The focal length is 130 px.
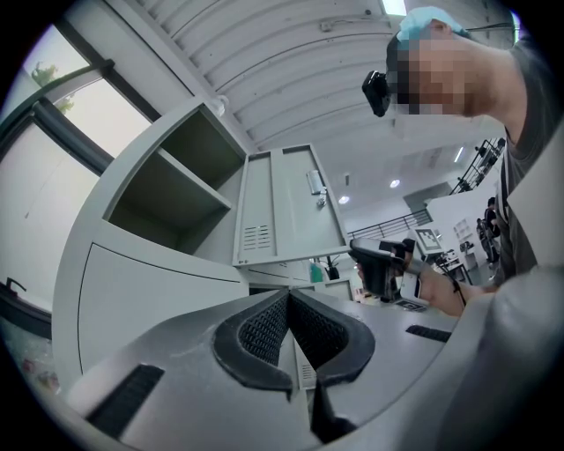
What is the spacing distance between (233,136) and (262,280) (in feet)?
1.60

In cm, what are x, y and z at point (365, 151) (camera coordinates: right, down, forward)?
(109.4, -101.9, 154.0)

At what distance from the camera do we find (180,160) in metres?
0.41

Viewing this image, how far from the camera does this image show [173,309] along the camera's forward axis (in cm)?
12.9

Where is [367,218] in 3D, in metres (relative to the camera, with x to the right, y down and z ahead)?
(3.998, -0.346, 5.898)

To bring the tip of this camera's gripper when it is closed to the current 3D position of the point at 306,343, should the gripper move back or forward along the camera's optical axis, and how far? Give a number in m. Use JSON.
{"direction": "back", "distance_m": 0.029}

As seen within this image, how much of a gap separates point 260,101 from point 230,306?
158.8 centimetres

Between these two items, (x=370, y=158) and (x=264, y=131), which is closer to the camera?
(x=264, y=131)

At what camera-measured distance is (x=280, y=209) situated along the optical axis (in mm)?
343

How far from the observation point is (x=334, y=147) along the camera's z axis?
1.52 metres

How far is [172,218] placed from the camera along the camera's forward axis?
0.40 m

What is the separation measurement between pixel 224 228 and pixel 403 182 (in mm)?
7220

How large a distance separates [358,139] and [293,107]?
0.90m

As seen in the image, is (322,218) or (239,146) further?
(239,146)

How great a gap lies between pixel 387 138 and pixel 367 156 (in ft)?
1.20

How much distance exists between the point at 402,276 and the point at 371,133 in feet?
6.20

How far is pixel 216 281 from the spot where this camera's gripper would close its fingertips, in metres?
0.17

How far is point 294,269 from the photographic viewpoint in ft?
1.96

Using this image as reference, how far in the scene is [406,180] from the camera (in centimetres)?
456.9

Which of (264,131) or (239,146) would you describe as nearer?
(239,146)

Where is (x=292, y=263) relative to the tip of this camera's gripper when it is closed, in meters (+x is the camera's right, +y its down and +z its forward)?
(0.022, 0.122, 0.480)

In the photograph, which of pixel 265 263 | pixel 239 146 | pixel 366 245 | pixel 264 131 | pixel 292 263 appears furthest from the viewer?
pixel 264 131

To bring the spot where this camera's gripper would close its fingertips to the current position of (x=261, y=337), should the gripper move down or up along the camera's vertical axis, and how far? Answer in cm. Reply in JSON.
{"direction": "down", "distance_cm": 1.8}

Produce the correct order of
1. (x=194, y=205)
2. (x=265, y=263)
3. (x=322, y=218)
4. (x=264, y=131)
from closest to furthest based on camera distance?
(x=265, y=263)
(x=322, y=218)
(x=194, y=205)
(x=264, y=131)

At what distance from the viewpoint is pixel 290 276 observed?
0.53 m

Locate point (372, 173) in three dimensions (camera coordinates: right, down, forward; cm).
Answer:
(333.5, -197.1, 443.7)

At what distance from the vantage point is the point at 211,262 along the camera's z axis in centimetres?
21.7
